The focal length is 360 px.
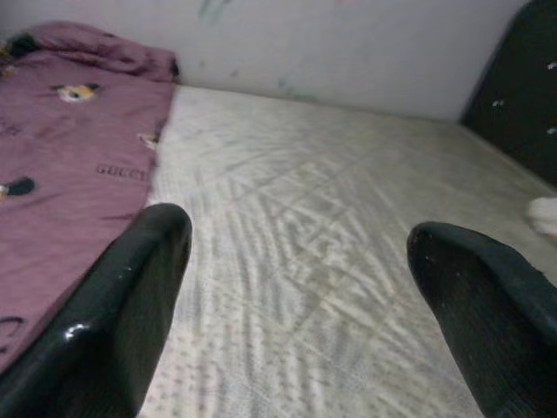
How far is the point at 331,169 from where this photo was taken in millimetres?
982

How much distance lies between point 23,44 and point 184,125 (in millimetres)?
562

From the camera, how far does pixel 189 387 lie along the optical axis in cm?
43.5

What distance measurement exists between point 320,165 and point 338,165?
0.182ft

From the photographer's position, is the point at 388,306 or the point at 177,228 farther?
the point at 388,306

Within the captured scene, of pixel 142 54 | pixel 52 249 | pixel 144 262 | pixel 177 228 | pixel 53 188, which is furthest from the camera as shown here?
pixel 142 54

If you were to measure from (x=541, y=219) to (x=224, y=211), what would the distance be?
839 mm

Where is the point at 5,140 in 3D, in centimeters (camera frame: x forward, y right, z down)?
(74.2, -58.2, -14.3)

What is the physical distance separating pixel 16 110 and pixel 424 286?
3.373ft

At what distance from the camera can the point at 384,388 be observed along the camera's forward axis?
48.3cm

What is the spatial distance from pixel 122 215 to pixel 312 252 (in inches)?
14.18

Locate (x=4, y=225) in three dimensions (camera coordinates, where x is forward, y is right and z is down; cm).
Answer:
(56.8, -44.7, 2.7)

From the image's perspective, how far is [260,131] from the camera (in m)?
1.091

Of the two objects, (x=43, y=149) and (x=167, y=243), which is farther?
(x=43, y=149)

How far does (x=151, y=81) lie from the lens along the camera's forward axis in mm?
1130

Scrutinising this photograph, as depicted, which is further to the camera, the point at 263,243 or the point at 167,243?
the point at 263,243

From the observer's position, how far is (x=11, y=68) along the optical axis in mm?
1027

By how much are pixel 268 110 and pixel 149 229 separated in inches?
48.60

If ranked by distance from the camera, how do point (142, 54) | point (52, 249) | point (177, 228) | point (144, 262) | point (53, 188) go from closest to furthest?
point (144, 262), point (177, 228), point (52, 249), point (53, 188), point (142, 54)

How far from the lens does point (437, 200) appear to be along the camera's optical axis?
3.173 ft

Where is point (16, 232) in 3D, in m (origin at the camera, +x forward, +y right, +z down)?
(0.561, -0.422, 0.038)

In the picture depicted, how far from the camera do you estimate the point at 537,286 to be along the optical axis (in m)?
0.064

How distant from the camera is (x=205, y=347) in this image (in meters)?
0.480
